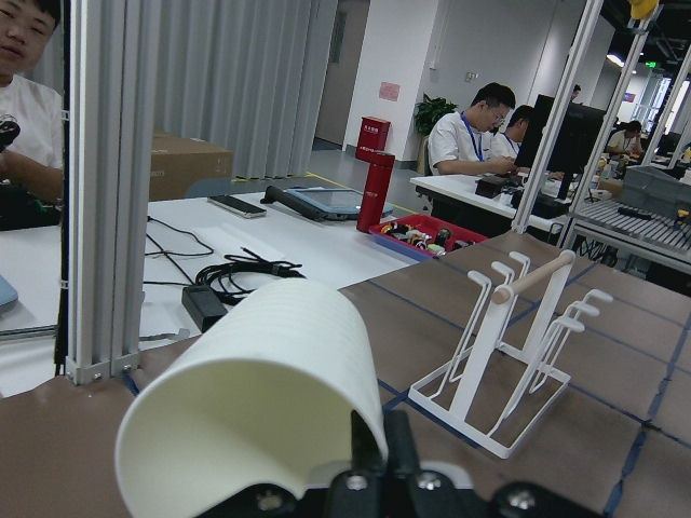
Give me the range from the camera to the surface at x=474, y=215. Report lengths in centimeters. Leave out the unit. 211.6
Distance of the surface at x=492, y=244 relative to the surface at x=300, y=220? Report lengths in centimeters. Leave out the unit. 51.9
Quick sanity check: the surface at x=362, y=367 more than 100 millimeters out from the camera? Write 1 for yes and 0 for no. 1
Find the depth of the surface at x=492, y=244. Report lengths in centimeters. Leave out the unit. 129.1
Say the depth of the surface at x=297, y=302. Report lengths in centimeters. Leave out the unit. 16.8
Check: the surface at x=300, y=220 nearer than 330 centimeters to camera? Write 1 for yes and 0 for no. 1
